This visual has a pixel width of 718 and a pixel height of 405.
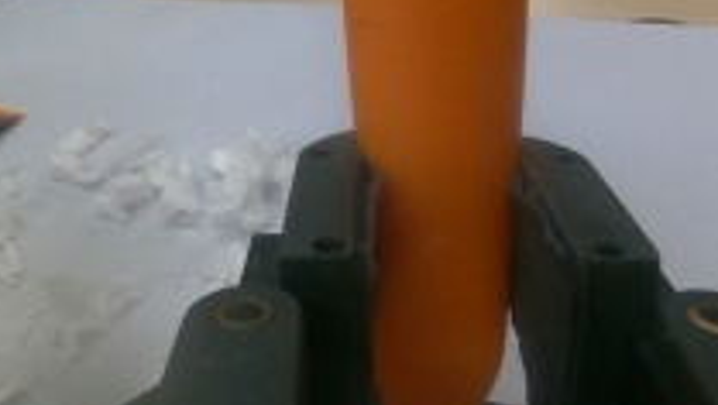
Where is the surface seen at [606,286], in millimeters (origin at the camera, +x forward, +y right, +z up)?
(72, 24, -8)

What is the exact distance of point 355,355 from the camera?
0.248ft

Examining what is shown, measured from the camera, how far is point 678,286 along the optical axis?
0.770 ft

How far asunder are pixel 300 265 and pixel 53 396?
220 millimetres

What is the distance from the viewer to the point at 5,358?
11.07 inches

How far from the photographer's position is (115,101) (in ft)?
1.414

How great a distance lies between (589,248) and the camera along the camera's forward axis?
0.073 meters

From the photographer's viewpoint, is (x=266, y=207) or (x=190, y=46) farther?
(x=190, y=46)

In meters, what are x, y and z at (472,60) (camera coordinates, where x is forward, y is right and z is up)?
(0.082, 0.013, 0.016)

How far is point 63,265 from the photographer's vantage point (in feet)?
1.043

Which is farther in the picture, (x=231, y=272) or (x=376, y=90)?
(x=231, y=272)

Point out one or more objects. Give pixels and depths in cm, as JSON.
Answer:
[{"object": "orange brush", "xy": [434, 66], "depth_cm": 8.1}]

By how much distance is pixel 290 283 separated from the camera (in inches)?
2.91

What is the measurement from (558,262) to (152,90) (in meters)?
0.386

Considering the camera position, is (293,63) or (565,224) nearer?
(565,224)

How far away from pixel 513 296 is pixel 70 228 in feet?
0.931

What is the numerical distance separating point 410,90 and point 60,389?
0.223m

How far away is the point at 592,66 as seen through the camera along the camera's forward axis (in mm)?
343
